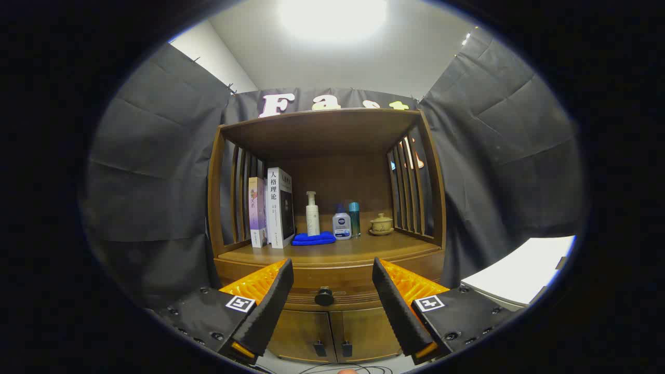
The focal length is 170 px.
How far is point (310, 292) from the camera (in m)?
0.29
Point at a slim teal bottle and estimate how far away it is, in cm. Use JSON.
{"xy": [354, 206], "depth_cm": 58.3}
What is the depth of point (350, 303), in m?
0.29
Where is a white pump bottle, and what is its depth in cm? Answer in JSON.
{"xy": [310, 209], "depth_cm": 57.1}
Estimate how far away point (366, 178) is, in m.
0.70
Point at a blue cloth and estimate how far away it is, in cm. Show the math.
Location: (324, 238)
Edges: (292, 240), (334, 237)
Span in pixels = √((334 - 292)² + (240 - 237)²) = 42 px
True span ≈ 13.0 cm
Distance from the camera = focal length × true span / span in pixels = 170 × 13.0 / 42 = 52.6 cm
